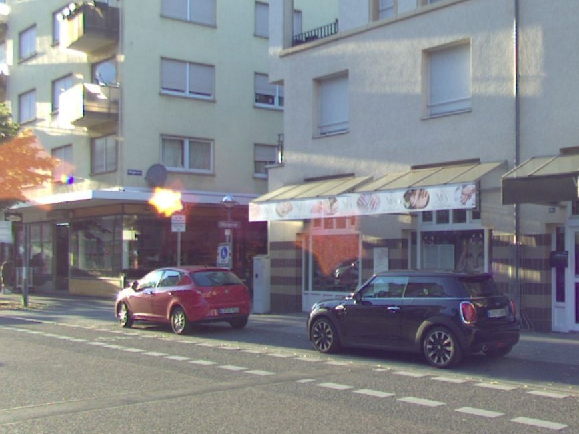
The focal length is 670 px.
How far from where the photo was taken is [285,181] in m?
19.7

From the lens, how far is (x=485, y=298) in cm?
964

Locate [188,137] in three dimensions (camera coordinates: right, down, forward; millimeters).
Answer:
(-4013, -3131, 28406)

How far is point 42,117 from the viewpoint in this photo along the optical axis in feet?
110

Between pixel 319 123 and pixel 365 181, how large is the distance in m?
2.69

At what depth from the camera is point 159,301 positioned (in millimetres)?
15280

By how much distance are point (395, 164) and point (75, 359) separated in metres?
8.80

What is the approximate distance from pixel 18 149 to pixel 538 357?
20.5 meters

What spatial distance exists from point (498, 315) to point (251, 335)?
6.42 meters

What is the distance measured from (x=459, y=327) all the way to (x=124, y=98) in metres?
21.0

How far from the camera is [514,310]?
32.8 ft

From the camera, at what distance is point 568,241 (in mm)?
12949

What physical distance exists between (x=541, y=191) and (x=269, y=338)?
6.27 metres

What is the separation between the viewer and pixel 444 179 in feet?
50.0

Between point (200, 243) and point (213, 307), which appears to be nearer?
point (213, 307)

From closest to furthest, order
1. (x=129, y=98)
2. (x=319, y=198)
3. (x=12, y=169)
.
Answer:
(x=319, y=198)
(x=12, y=169)
(x=129, y=98)

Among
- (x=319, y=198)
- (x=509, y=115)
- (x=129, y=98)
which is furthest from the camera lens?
(x=129, y=98)

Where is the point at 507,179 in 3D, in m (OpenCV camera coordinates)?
(4.70, -0.80, 13.89)

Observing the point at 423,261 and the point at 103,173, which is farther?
the point at 103,173

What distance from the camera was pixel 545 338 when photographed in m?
12.5

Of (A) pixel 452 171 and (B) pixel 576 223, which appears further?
(A) pixel 452 171

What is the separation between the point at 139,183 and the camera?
90.3ft

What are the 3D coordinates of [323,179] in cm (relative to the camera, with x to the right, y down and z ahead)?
(99, -102, 1871)
